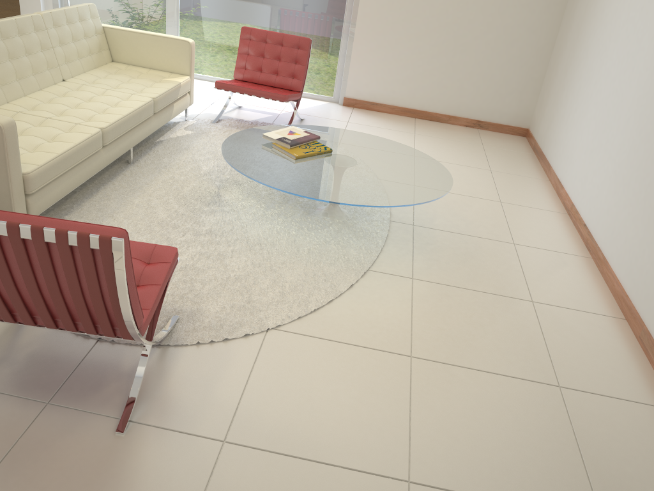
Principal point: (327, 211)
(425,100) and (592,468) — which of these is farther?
(425,100)

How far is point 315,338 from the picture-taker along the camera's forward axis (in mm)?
2717

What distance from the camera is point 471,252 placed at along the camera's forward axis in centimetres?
370

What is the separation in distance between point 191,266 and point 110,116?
4.53 feet

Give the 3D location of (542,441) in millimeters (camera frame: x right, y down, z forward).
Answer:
(887, 943, 2326)

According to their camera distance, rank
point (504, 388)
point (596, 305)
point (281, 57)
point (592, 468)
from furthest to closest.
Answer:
point (281, 57) → point (596, 305) → point (504, 388) → point (592, 468)

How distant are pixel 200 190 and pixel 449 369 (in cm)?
216

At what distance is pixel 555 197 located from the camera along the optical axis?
476 cm

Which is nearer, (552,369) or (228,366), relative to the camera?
(228,366)

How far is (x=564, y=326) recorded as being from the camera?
3.09m

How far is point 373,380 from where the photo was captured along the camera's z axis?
8.24 ft

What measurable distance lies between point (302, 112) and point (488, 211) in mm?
2454

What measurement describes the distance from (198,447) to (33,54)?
322 centimetres

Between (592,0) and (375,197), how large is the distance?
3100 mm

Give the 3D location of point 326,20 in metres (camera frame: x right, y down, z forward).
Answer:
(0.00, -2.07, 6.09)

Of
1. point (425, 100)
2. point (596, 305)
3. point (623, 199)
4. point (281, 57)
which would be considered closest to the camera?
point (596, 305)

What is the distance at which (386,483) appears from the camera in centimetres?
205

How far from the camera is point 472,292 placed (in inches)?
129

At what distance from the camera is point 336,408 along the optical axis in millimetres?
2336

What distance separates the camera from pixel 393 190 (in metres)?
3.42

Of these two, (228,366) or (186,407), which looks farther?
(228,366)

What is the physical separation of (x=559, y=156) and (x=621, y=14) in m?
1.27

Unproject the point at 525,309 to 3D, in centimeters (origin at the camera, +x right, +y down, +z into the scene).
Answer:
(112, 55, 318)
